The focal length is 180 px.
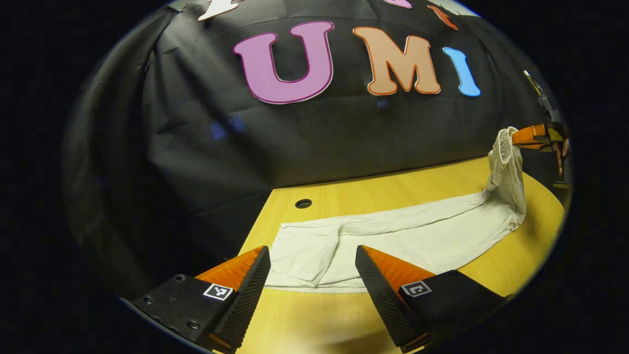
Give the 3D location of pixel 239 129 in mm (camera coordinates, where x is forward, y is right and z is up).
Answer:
(523, -252, 179)

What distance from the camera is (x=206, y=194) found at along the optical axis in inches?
23.04

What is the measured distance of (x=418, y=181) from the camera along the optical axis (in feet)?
1.75

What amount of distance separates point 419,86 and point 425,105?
85 millimetres

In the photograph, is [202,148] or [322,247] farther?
[202,148]

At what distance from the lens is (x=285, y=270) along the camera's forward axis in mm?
276

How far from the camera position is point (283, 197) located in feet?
1.99

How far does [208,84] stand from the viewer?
1.368 feet

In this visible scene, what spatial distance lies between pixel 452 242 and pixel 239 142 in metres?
0.67

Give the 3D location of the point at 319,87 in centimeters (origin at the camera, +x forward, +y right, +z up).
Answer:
(45.9, 1.5, 30.5)

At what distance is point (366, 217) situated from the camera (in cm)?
39.9

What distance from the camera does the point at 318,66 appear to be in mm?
422

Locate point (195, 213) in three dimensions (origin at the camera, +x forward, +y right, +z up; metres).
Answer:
(0.603, -0.510, -0.179)

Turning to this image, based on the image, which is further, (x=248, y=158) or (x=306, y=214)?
(x=248, y=158)

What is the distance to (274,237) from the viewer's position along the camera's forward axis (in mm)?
397

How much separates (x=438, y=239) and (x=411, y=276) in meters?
0.25

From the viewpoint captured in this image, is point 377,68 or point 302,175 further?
point 302,175

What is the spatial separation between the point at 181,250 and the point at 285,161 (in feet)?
2.13

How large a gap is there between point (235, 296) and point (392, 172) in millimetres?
672

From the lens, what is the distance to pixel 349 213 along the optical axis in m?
0.45

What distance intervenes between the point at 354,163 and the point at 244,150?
0.39 meters

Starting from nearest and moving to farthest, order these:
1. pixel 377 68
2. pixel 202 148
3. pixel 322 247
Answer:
pixel 322 247 → pixel 377 68 → pixel 202 148

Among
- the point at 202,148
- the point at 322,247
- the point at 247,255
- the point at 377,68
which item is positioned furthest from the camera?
the point at 202,148
